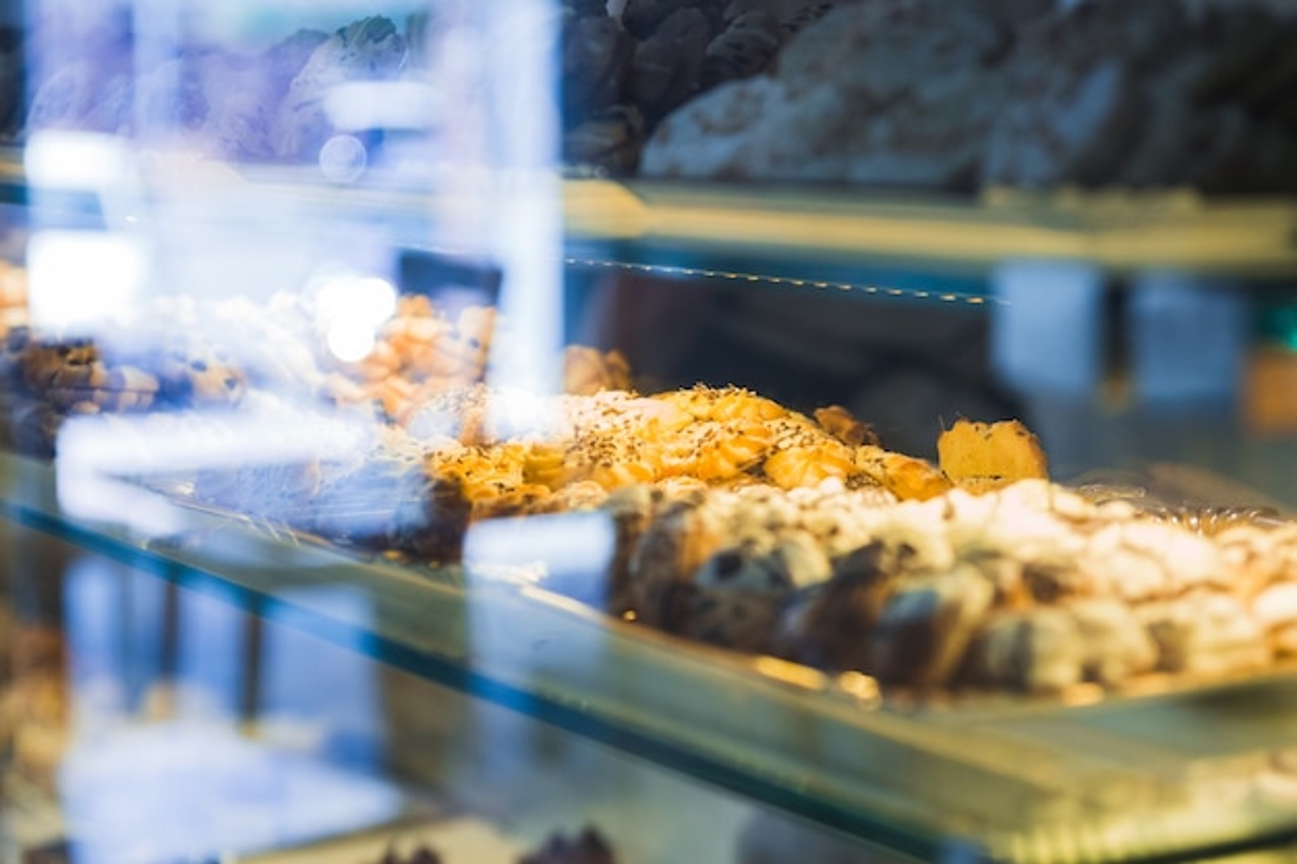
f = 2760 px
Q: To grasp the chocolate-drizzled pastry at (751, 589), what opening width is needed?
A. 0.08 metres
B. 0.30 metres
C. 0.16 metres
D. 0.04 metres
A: D
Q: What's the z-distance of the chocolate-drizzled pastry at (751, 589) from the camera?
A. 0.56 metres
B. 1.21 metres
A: B
